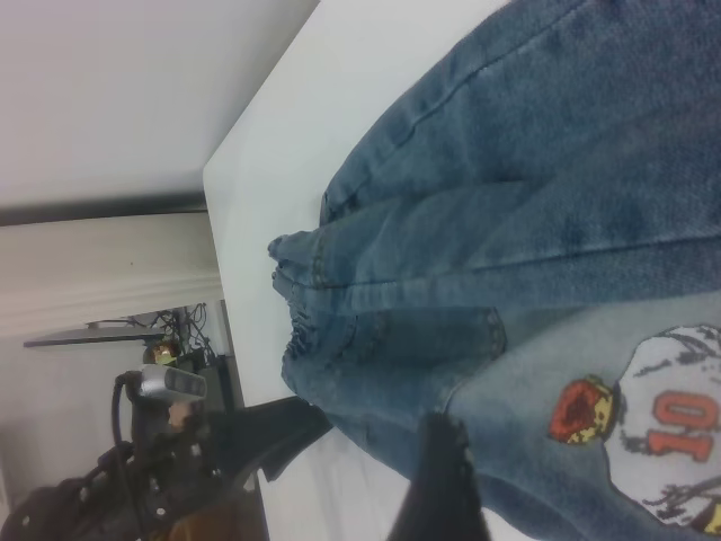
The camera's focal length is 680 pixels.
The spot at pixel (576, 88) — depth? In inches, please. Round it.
9 in
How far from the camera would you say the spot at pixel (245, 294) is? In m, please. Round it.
0.81 m
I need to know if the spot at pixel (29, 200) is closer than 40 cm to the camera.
no
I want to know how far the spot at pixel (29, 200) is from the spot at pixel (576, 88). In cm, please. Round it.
75 cm
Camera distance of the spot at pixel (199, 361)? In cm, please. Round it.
168 cm
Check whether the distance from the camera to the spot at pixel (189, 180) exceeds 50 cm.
yes
